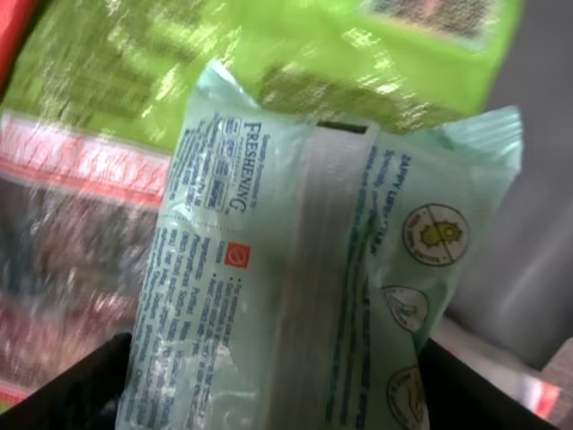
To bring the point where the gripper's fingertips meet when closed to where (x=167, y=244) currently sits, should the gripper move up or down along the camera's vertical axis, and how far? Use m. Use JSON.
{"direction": "up", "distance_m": 0.028}

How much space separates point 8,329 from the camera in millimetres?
109

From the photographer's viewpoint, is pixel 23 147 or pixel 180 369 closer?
pixel 180 369

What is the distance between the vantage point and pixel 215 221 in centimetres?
7.7

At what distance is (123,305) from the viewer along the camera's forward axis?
10.8 centimetres

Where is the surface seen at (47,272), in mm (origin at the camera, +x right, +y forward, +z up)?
(-67, 106, -16)

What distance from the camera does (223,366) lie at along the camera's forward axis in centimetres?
7.2

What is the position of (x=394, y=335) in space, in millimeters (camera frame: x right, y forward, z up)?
(20, 73, -22)

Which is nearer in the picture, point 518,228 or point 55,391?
point 55,391

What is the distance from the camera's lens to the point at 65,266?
0.106m

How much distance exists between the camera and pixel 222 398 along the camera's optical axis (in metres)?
0.071

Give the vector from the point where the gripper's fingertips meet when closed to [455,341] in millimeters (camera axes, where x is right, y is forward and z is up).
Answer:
(58, 30, -6)

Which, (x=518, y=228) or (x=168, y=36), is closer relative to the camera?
(x=168, y=36)

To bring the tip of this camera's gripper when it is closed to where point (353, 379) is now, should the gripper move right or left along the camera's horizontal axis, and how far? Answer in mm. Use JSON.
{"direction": "right", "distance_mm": 17}

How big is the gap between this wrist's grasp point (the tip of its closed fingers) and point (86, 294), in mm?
55

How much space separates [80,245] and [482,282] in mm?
126

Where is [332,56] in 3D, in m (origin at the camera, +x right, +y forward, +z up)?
(0.013, 0.110, 0.045)

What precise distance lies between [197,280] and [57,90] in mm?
66

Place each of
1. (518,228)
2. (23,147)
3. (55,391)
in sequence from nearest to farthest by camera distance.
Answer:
(55,391), (23,147), (518,228)

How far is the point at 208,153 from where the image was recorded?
8.2 centimetres

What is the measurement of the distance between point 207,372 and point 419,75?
0.096m

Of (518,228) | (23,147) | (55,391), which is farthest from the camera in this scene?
(518,228)

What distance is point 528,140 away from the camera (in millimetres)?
123

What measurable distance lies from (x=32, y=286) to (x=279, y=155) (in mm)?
82

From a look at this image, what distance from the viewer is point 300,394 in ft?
0.231

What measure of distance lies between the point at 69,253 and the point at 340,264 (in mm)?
77
